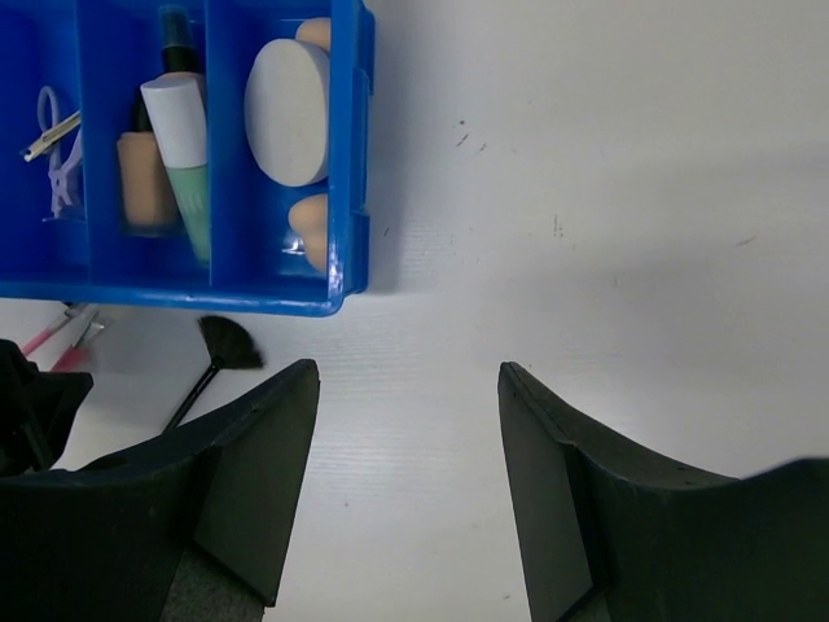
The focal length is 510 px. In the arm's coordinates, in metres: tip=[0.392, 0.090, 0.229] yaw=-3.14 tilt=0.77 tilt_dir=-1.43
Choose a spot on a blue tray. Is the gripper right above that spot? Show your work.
Blue tray: at (93, 51)
Going straight down, the gripper lands at: (460, 302)
Error right in the picture ~ -0.222 m
Error up in the picture ~ 0.157 m
Picture right, in the arm's axes = (cos(yaw), sin(yaw)) = (cos(-3.14), sin(-3.14)) = (-1.000, -0.002)
Picture up, in the arm's axes = (-sin(yaw), cos(yaw)) = (0.002, -1.000)
Move = error right * picture right + error up * picture up = -0.222 * (-1.000, -0.002) + 0.157 * (0.002, -1.000) = (0.222, -0.157) m
New position = tip + move = (0.392, 0.090) + (0.222, -0.157) = (0.614, -0.067) m
Distance to move = sqrt(0.222**2 + (-0.157)**2) = 0.272 m
Lined up (within 0.02 m)? 0.272 >= 0.02, so no
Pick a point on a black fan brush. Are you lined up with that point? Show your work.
Black fan brush: at (231, 346)
Going straight down, the gripper lands at: (460, 302)
Error right in the picture ~ -0.171 m
Error up in the picture ~ -0.036 m
Picture right, in the arm's axes = (cos(yaw), sin(yaw)) = (cos(-3.14), sin(-3.14)) = (-1.000, -0.002)
Picture up, in the arm's axes = (-sin(yaw), cos(yaw)) = (0.002, -1.000)
Move = error right * picture right + error up * picture up = -0.171 * (-1.000, -0.002) + (-0.036) * (0.002, -1.000) = (0.171, 0.036) m
New position = tip + move = (0.392, 0.090) + (0.171, 0.036) = (0.563, 0.126) m
Distance to move = sqrt(0.171**2 + 0.036**2) = 0.175 m
Lined up (within 0.02 m)? 0.175 >= 0.02, so no
